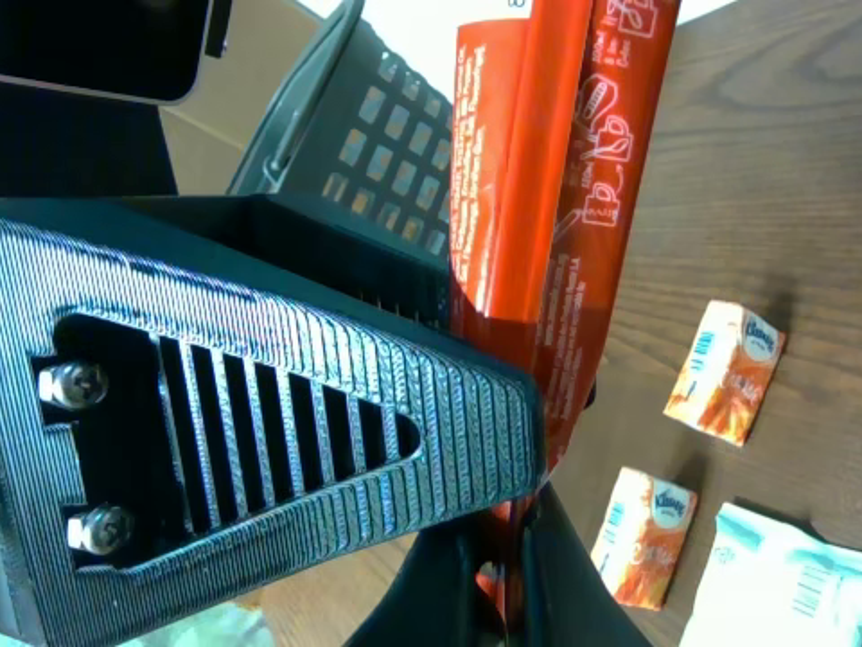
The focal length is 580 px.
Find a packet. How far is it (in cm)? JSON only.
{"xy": [642, 538], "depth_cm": 33.0}
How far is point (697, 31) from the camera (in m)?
0.543
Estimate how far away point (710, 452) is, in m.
0.368
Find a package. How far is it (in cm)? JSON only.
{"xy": [789, 586], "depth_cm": 28.2}
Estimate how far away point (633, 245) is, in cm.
50.2
